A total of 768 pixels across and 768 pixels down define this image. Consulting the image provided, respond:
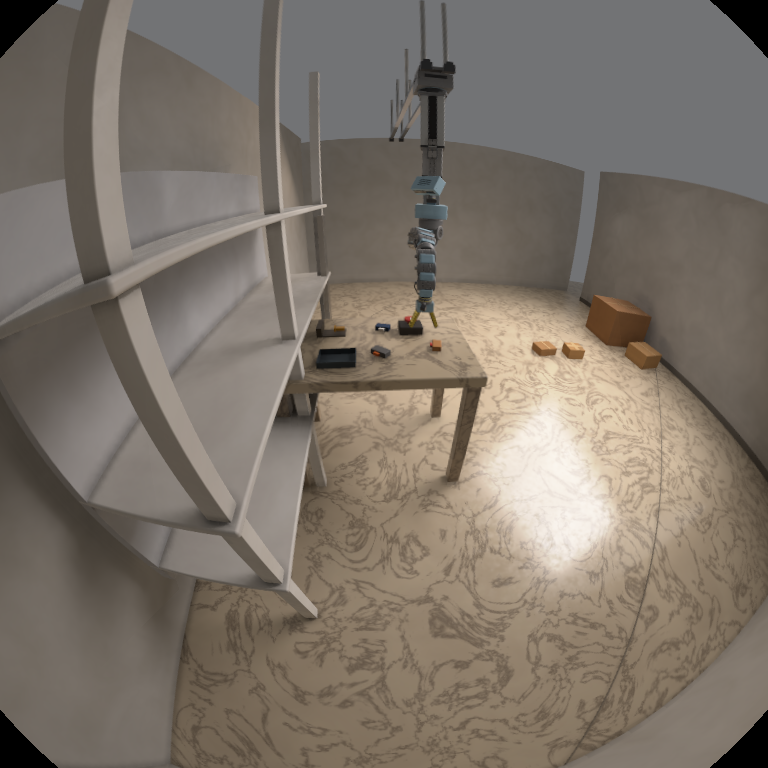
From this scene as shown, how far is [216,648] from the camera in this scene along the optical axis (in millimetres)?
872

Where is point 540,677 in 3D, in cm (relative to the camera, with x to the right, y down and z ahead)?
(69.5, 130.3, 75.9)

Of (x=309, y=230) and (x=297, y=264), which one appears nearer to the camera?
(x=297, y=264)

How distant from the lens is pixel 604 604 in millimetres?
978

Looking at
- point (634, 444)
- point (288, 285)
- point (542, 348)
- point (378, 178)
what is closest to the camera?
point (288, 285)

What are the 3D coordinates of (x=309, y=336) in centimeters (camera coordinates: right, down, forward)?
(-41.3, -26.3, 163.3)

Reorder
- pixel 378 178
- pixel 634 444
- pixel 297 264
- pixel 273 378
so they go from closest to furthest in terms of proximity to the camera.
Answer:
1. pixel 273 378
2. pixel 634 444
3. pixel 297 264
4. pixel 378 178

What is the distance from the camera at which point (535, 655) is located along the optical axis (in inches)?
33.79

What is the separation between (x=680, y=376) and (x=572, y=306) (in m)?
2.343

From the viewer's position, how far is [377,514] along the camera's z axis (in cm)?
158.2

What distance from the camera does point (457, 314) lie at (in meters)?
3.923

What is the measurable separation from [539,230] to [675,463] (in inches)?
181.72

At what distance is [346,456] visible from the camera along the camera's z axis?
6.362 feet

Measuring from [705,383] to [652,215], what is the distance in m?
2.438

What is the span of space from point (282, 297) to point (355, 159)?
4300 mm

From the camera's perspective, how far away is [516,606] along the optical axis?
108.8 cm

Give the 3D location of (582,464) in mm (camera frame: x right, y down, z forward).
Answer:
(1412, 573, 1787)

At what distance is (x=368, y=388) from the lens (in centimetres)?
129.9

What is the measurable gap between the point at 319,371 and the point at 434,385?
514 mm

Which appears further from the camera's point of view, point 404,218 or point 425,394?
point 404,218

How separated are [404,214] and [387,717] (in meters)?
5.635

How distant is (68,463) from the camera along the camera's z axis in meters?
0.445

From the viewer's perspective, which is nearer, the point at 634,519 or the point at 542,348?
the point at 634,519
